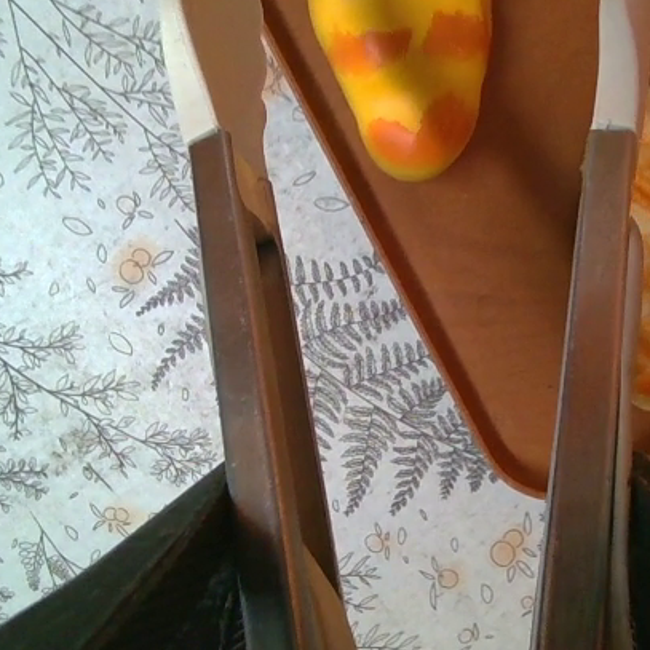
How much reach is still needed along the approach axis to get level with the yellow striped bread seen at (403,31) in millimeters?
In the pointing direction, the distance still to close between the jaws and the yellow striped bread seen at (403,31) is 130 millimeters.

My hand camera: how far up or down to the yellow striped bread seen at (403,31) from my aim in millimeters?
In the wrist view, the vertical jog that puts the tool tip in line with the yellow striped bread seen at (403,31) is 53 millimeters up.

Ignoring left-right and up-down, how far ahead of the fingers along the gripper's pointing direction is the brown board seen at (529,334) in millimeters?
The approach depth from the fingertips to the brown board seen at (529,334) is about 133 millimeters.

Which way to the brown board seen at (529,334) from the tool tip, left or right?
For alignment with the brown board seen at (529,334), the direction of travel is right.

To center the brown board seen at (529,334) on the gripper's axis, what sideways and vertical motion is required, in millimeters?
The in-plane displacement from the gripper axis to the brown board seen at (529,334) amounts to 40 millimeters right and 56 millimeters down.

